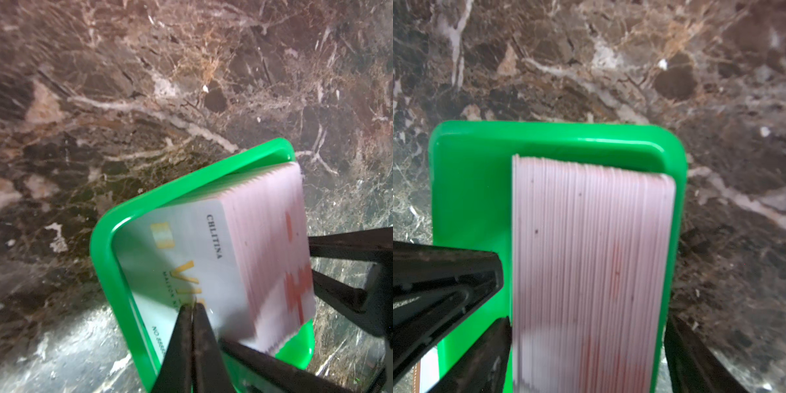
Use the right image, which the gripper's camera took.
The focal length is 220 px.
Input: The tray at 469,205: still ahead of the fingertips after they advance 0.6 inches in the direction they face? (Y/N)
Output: Y.
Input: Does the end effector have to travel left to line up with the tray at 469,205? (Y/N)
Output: Y.
